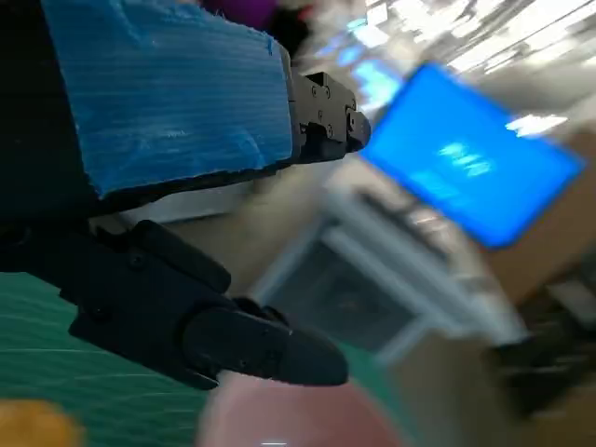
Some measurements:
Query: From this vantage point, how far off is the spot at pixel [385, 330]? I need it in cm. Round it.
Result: About 141 centimeters.
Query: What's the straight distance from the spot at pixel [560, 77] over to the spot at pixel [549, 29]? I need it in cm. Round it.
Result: About 87 centimeters.
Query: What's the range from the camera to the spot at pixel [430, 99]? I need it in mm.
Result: About 1114 millimeters.
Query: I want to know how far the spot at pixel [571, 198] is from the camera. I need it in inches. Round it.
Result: About 128 inches.
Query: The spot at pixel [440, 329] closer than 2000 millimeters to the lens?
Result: Yes.
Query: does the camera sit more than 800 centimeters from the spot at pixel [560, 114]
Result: No.
